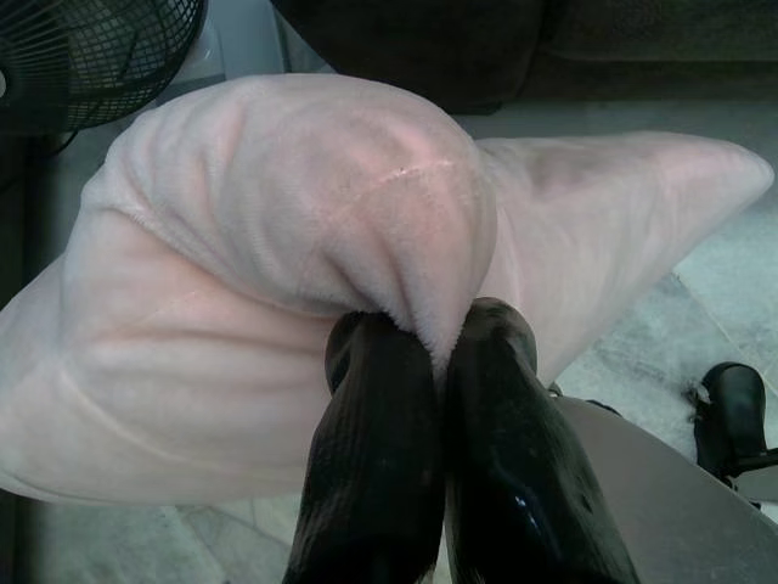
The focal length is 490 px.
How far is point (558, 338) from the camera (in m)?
0.189
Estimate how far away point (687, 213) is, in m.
0.287
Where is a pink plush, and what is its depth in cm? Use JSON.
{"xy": [263, 207], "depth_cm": 8.5}
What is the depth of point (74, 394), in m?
0.130
